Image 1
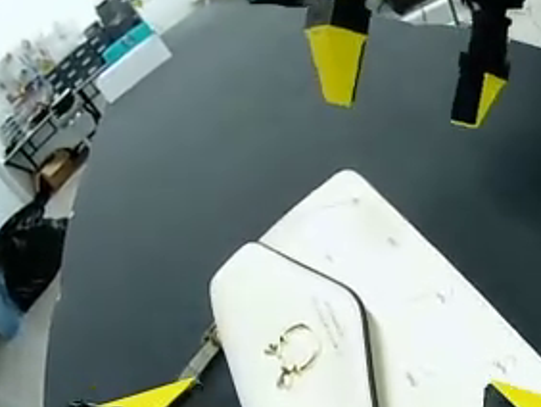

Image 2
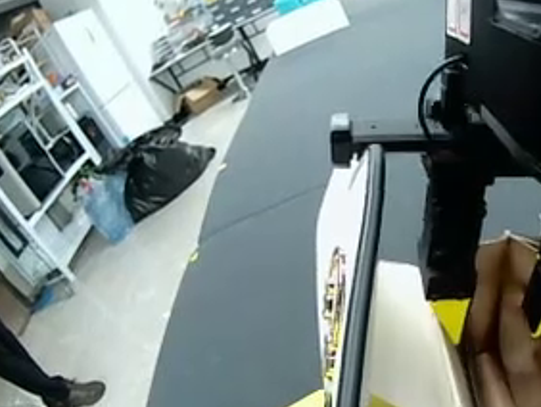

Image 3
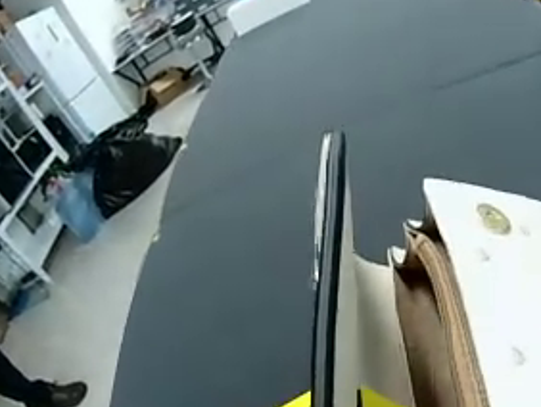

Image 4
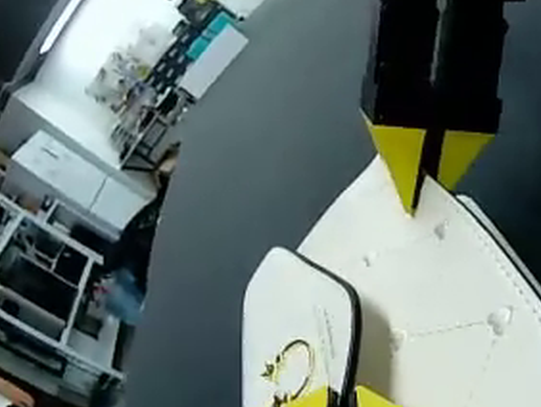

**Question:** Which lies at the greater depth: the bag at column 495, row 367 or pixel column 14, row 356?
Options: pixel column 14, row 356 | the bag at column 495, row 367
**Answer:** pixel column 14, row 356

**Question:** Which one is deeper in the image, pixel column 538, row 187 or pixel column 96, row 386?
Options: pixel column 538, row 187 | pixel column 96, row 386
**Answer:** pixel column 96, row 386

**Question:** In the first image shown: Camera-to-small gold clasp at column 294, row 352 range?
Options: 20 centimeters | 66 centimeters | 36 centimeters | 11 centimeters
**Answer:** 20 centimeters

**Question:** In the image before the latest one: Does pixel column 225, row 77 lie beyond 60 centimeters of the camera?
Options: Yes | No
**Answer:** Yes

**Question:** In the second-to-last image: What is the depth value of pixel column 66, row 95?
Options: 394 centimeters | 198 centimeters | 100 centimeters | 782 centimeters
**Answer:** 394 centimeters

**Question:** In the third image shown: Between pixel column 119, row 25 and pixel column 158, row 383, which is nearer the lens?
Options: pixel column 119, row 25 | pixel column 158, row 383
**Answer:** pixel column 158, row 383

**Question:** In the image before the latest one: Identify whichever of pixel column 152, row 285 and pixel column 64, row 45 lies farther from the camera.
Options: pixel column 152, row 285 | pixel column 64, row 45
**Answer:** pixel column 64, row 45

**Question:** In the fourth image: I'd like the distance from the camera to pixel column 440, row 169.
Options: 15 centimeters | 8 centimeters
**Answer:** 15 centimeters

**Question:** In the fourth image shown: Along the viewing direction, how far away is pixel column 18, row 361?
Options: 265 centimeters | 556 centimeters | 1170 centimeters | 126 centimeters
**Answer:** 265 centimeters

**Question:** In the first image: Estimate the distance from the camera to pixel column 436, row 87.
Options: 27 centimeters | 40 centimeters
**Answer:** 40 centimeters

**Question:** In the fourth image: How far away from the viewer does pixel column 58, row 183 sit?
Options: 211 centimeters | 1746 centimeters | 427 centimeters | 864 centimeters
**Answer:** 427 centimeters

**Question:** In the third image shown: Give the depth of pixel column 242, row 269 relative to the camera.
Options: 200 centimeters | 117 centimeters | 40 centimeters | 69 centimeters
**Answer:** 40 centimeters

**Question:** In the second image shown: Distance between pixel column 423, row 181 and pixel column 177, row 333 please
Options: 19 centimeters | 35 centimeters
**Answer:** 35 centimeters

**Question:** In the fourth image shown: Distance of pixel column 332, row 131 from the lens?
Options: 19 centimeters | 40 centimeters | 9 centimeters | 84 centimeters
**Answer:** 40 centimeters

